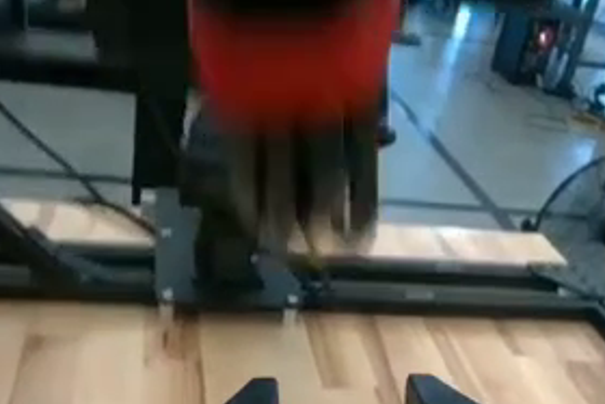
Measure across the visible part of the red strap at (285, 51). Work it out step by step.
Physical size ≈ 2.9 cm
Endpoints: (198, 63), (389, 38)
Size in the image = √((389 - 198)² + (63 - 38)²) = 193 px
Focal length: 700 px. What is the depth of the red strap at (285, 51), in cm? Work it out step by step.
Distance from the camera = focal length × physical size / size in the image = 700 × 2.9 / 193 = 10.5 cm
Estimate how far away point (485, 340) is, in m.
0.64
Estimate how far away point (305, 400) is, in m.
0.53
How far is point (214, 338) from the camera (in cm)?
58.2
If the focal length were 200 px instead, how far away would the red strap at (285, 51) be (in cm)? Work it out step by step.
Distance from the camera = focal length × physical size / size in the image = 200 × 2.9 / 193 = 3.0 cm
